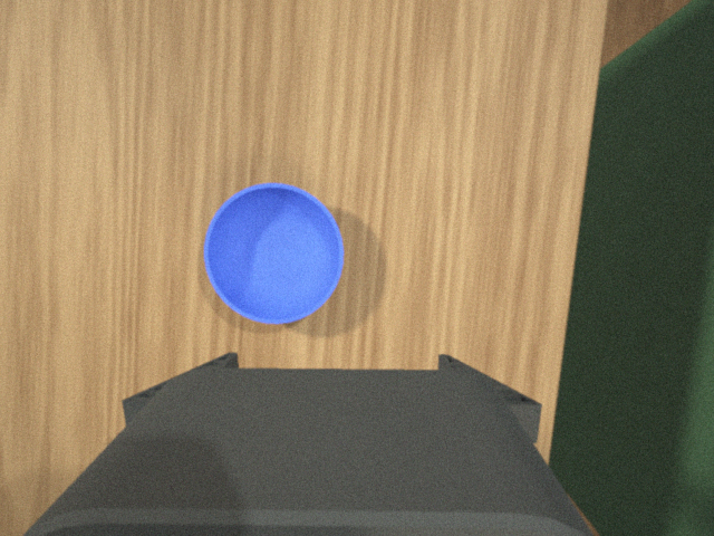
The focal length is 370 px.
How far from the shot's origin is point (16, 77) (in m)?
0.303

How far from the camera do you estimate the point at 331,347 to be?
0.311m

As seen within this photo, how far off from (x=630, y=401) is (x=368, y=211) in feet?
1.913

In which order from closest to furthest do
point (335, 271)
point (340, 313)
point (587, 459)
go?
point (335, 271), point (340, 313), point (587, 459)

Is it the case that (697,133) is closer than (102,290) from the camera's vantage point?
No

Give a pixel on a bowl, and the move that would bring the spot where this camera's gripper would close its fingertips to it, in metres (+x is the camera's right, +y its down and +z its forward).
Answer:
(273, 252), offset (-0.058, -0.060, 0.121)

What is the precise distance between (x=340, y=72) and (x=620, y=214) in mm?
607

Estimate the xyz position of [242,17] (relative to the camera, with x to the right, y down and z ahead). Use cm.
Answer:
(-9.0, -19.7, 29.3)

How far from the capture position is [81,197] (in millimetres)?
309

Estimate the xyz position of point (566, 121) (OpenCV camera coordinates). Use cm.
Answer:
(16.3, -11.4, 29.1)

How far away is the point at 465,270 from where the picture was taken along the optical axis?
0.302 meters

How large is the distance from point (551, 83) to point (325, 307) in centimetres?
25.0

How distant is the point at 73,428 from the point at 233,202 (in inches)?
9.75

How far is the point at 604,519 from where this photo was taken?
63.7cm

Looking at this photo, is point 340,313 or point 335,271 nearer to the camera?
point 335,271

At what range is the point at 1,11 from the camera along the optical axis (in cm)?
29.9

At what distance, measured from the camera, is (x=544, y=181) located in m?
0.295

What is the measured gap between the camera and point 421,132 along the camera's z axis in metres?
0.295
